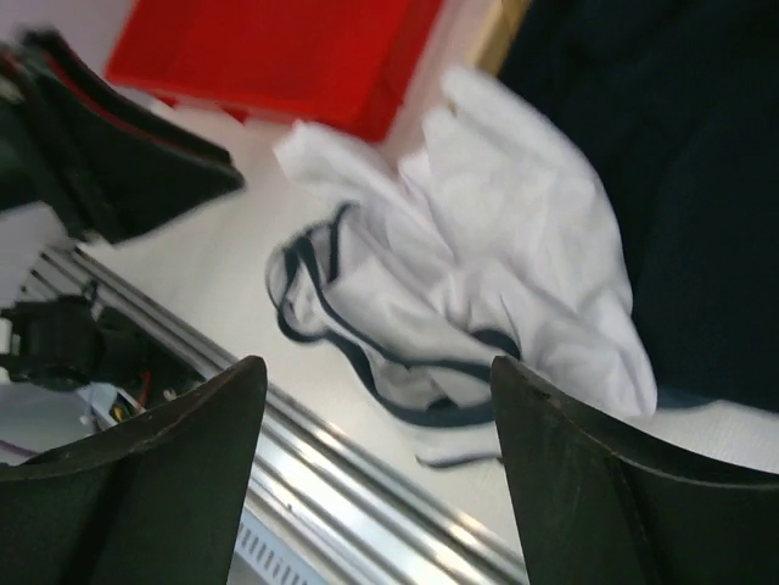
**If this photo were flipped horizontally, which side would the dark navy cloth at (661,88) be on, left or right?**
left

**Assuming grippers parked at each side edge of the image and the closer one picks things up, will the right gripper pick up the dark navy cloth at (661,88)?**
yes

